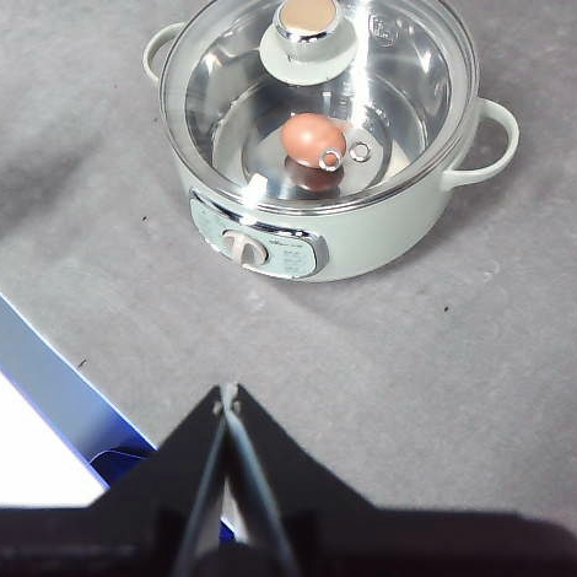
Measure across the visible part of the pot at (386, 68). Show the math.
Real size ≈ 22.5 cm
Endpoints: (180, 171), (478, 76)
Size in the image = √((478 - 180)² + (171 - 76)²) = 313 px
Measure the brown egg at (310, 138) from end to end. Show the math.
Real size ≈ 5.8 cm
Endpoints: (283, 125), (343, 154)
Size in the image = √((343 - 283)² + (154 - 125)²) = 67 px
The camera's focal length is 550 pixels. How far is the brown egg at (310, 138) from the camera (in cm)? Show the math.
Depth = focal length × real size / size in the image = 550 × 5.8 / 67 = 47.6 cm
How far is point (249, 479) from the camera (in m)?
0.095
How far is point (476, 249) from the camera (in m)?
0.495
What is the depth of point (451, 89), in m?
0.405
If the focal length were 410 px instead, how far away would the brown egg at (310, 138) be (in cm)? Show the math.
Depth = focal length × real size / size in the image = 410 × 5.8 / 67 = 35.5 cm
